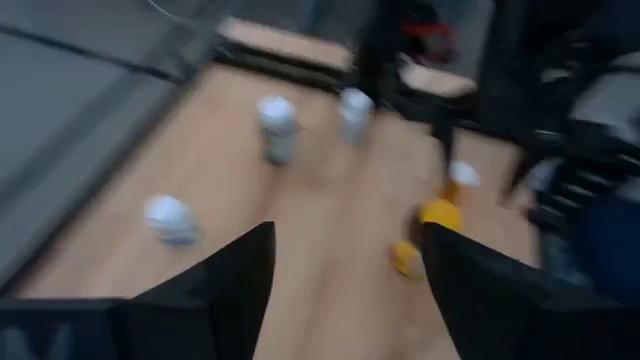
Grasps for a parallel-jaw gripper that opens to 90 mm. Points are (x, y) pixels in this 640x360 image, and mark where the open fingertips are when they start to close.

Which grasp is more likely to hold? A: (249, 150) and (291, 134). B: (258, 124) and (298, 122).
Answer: B

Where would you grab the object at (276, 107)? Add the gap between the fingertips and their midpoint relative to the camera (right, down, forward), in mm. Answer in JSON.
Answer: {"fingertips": [[255, 123], [300, 122]], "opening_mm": 75, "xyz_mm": [-74, -101, 548]}

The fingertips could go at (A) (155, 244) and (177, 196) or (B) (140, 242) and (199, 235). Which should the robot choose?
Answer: A

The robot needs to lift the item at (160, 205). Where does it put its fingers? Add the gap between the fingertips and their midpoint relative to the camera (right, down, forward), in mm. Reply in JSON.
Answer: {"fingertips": [[148, 232], [194, 208]], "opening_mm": 69, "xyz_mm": [-215, 54, 463]}

